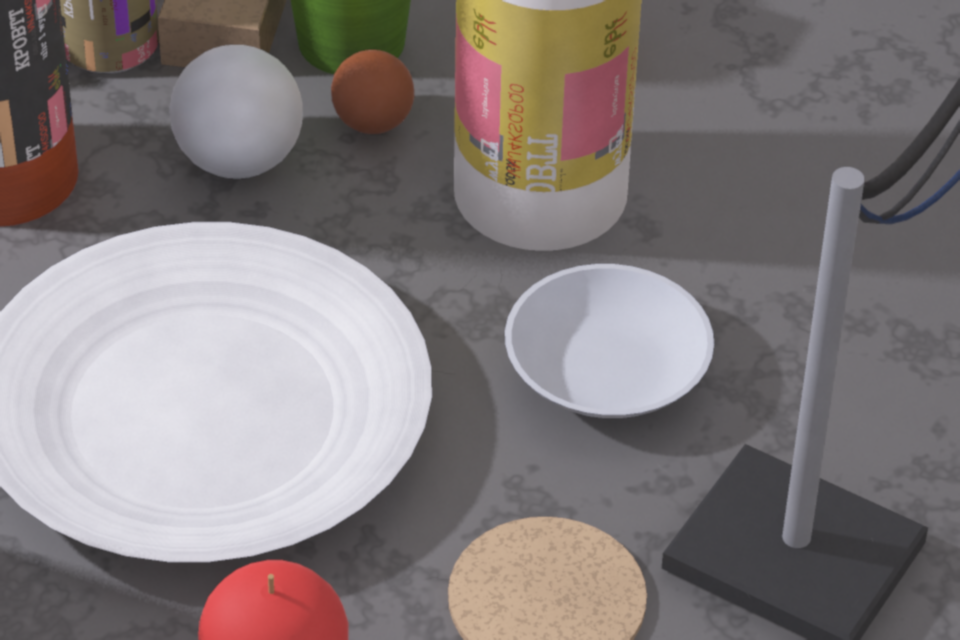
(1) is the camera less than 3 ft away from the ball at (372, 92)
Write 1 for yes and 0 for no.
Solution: 0
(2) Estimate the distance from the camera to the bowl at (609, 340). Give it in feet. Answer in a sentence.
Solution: Along the camera's viewing axis, the bowl at (609, 340) is 4.7 ft out.
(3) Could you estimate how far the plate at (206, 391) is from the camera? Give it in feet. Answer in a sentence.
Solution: The camera's distance to the plate at (206, 391) comes out to 4.6 ft.
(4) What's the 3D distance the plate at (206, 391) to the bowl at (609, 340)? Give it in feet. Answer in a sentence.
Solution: From the plate at (206, 391) to the bowl at (609, 340) it is 0.6 ft.
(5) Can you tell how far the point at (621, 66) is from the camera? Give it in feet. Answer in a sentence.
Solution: The estimated depth of the point at (621, 66) from the camera is 4.7 ft.
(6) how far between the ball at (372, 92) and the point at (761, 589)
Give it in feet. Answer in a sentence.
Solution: Measured in 3D, the distance from the ball at (372, 92) to the point at (761, 589) is 1.2 ft.
